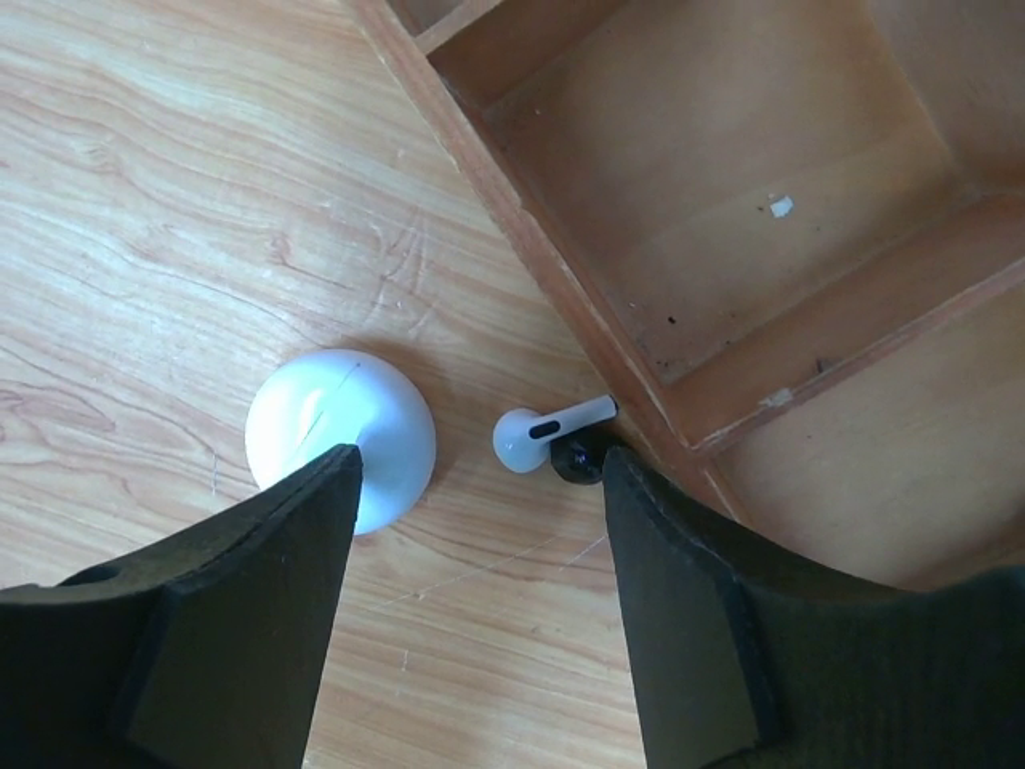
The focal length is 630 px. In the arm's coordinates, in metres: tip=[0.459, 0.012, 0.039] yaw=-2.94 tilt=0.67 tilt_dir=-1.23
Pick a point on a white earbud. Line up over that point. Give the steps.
White earbud: at (521, 439)
Where the gripper would land: (488, 445)
Error right in the picture ≈ 0.009 m
Error up in the picture ≈ 0.003 m
Picture right, in the arm's axes = (cos(yaw), sin(yaw)) = (cos(-2.94), sin(-2.94)) = (-0.980, -0.200)
Picture up, in the arm's axes = (-sin(yaw), cos(yaw)) = (0.200, -0.980)
Move = error right × picture right + error up × picture up = 0.009 × (-0.980, -0.200) + 0.003 × (0.200, -0.980) = (-0.008, -0.005) m
Goal = tip + move = (0.459, 0.012) + (-0.008, -0.005) = (0.451, 0.007) m
Distance to move = √((-0.008)² + (-0.005)²) = 0.009 m
Already lined up (within 0.02 m)? 0.009 < 0.02, so yes
